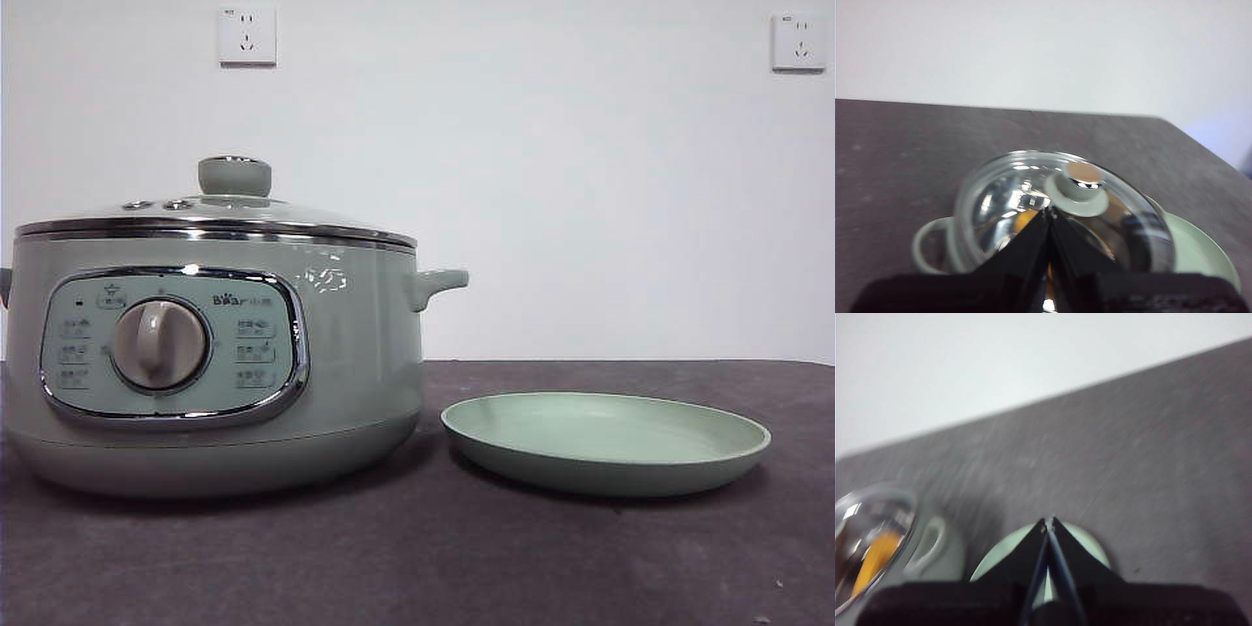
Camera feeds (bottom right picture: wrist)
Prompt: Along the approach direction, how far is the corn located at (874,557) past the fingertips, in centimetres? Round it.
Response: Still 24 cm.

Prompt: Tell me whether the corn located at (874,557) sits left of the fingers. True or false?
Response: True

